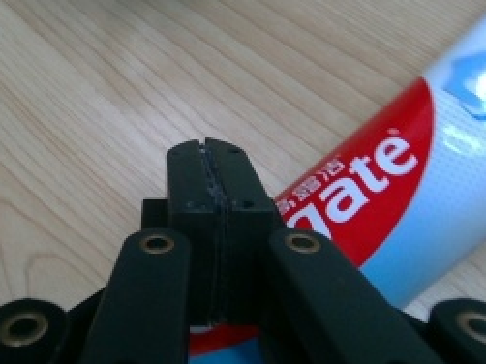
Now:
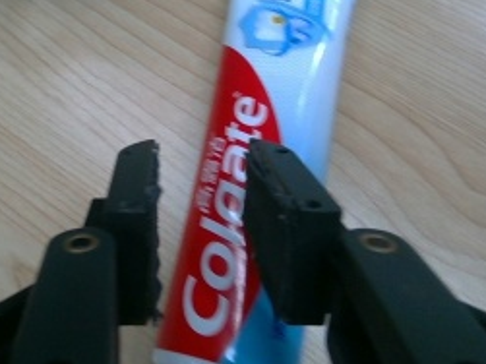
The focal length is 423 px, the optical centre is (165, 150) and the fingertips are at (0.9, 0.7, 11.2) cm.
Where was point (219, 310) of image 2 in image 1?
out of view
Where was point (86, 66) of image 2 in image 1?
[198, 111]
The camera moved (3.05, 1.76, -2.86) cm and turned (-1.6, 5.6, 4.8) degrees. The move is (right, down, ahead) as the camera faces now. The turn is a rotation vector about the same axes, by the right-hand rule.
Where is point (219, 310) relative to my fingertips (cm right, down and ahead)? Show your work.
Match in image 1: out of view, so can't triangulate
Depth by eye ≈ 9.0 cm
Right of the camera = (x − centre x) × depth / focal length = (219 − 165) × 9.0 / 423 = 1.1 cm
Down from the camera = (y − centre y) × depth / focal length = (310 − 150) × 9.0 / 423 = 3.4 cm
Offset = (right, down, depth) − fingertips = (1.1, 3.4, 9.0) − (0.9, 0.7, 11.2) = (0.2, 2.7, -2.2) cm
If I closed now, would that point be between the fingertips? no
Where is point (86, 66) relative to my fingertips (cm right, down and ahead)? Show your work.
Match in image 1: (198, 111)
Lens distortion: small
Without the rotation = (198, 111) rotated by (1.6, -5.6, -4.8) degrees = (153, 98)
Disparity in x = 153 − 86 = 67 px
Pixels from centre = 153 − 165 = -12 px
Depth = (focal length × move right − pixels from centre × move ahead) / disparity = (423 × 3.05 − (-12) × (-2.86)) / 67 = (1290.15 − 34.32) / 67 = 1255.83 / 67 = 18.7 cm
Right of the camera = (x − centre x) × depth / focal length = (86 − 165) × 18.7 / 423 = -3.5 cm
Down from the camera = (y − centre y) × depth / focal length = (66 − 150) × 18.7 / 423 = -3.7 cm
Offset = (right, down, depth) − fingertips = (-3.5, -3.7, 18.7) − (0.9, 0.7, 11.2) = (-4.4, -4.4, 7.5) cm
If I closed now, would that point be between the fingertips? no
